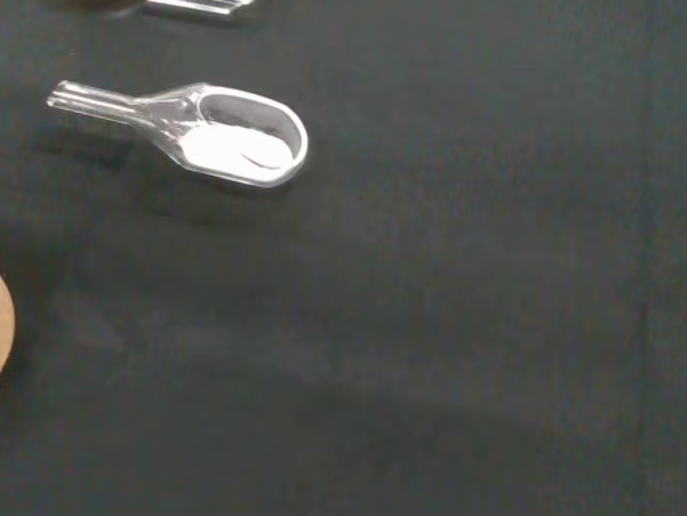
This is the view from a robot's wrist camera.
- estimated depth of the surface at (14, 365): 30.2 cm
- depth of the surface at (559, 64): 38.9 cm
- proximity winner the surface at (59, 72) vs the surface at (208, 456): the surface at (208, 456)
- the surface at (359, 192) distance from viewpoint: 34.8 cm
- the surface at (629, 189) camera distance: 36.1 cm
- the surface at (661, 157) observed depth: 37.0 cm
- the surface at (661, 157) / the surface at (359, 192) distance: 13.8 cm
